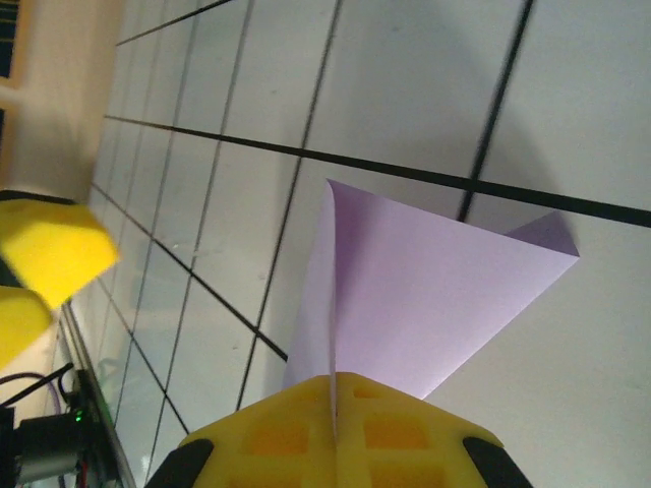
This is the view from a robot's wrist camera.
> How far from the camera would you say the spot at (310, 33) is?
Roughly 21.2 centimetres.
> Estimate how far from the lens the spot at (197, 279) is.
Roughly 28.7 centimetres.
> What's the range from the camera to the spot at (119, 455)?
Roughly 38.0 centimetres.
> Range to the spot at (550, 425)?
Roughly 10.9 centimetres.
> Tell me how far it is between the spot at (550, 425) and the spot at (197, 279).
Roughly 23.6 centimetres.
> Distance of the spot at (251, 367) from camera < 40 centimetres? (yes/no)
Yes.
